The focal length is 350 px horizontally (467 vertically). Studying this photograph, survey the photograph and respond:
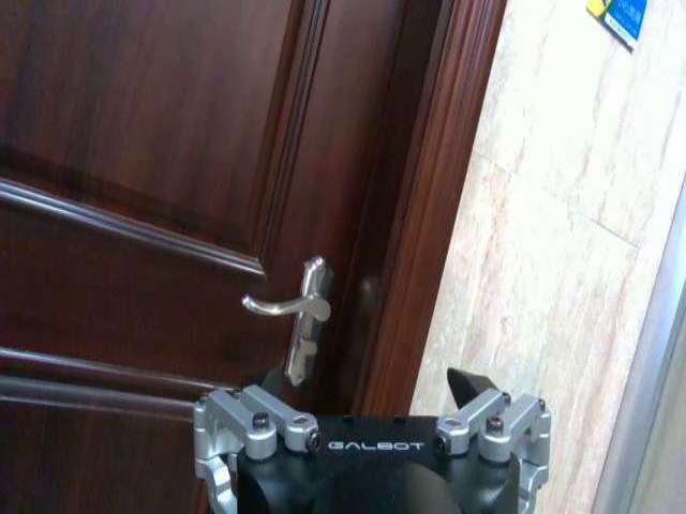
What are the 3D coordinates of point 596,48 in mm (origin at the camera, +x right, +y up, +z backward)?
(369, 234, -512)

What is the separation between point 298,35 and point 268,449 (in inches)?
16.69

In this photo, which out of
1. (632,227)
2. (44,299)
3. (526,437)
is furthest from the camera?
(632,227)

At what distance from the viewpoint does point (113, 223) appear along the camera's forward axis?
0.398 metres

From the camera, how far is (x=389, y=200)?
1.486 feet

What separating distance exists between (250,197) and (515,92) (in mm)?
368

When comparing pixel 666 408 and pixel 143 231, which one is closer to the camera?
pixel 143 231

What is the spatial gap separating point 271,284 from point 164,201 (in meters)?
0.151

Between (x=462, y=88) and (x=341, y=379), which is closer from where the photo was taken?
(x=462, y=88)

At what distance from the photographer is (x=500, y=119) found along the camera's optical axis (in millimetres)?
464

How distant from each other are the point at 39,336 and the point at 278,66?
36.0 centimetres

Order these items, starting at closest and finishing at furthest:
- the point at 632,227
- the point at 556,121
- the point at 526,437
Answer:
the point at 526,437 < the point at 556,121 < the point at 632,227

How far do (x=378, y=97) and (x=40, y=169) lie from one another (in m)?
0.406

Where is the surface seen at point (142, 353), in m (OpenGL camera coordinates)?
(-0.249, -0.086, -0.424)

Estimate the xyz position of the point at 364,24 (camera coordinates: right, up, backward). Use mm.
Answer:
(25, 243, -478)

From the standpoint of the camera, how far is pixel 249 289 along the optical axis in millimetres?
461

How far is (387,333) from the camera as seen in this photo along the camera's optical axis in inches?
16.80

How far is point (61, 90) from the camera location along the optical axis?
1.214 feet

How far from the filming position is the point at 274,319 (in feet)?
1.569

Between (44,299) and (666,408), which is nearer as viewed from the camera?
(44,299)

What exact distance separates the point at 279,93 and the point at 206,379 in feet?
0.967

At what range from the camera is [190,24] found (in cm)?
40.5

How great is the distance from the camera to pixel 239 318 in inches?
18.16
